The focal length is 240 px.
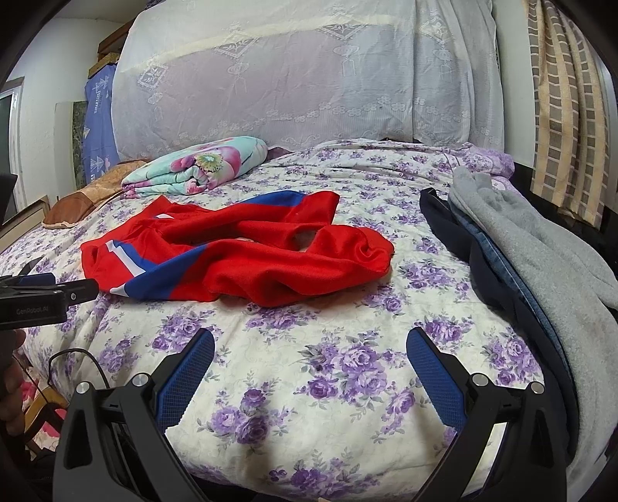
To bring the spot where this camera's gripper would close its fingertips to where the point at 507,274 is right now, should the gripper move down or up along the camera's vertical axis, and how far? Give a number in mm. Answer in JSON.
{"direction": "up", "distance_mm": 24}

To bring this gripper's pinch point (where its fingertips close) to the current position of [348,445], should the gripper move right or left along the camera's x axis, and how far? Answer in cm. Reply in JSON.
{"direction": "right", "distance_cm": 2.3}

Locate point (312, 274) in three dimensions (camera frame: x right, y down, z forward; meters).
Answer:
(0.002, 0.009, 0.197)

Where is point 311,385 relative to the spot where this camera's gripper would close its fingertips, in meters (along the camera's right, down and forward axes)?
(0.000, 0.051, 0.026)

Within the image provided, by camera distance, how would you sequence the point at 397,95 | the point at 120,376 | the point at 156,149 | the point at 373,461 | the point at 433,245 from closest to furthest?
the point at 373,461, the point at 120,376, the point at 433,245, the point at 397,95, the point at 156,149

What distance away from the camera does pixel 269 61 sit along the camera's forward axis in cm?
70.2

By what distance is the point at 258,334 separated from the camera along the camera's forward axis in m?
0.198

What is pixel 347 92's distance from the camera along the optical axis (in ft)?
2.373

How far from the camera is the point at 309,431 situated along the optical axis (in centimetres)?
12.7

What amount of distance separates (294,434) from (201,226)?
0.319 meters

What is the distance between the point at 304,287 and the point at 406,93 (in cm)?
87.0

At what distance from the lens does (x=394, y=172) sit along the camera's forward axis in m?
0.705

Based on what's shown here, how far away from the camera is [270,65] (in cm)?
71.4

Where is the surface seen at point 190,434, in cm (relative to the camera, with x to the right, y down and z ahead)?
(-8.4, 12.0, 11.9)

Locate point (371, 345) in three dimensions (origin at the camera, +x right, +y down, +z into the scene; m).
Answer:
(0.051, 0.069, 0.188)

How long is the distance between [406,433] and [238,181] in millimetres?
762

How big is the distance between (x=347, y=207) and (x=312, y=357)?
14.55 inches

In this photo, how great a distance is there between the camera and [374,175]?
685 mm

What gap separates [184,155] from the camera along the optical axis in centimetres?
64.8

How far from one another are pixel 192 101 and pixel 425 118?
989 mm

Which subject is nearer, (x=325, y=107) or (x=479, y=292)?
(x=479, y=292)

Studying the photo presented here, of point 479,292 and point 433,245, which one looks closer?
point 479,292

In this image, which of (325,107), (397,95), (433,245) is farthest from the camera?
(325,107)

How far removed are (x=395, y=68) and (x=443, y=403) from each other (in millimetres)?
993

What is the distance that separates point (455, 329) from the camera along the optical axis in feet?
0.649

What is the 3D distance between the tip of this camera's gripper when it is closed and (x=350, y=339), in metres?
0.077
